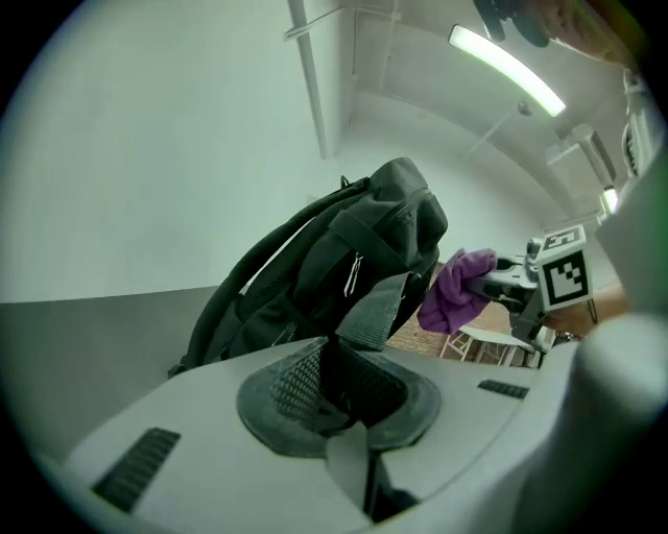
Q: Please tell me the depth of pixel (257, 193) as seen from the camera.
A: 30.0 inches
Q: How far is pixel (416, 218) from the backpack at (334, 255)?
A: 4.3 inches
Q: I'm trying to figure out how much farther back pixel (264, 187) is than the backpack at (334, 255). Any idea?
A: 25.5 inches
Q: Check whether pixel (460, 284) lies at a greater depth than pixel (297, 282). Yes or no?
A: yes
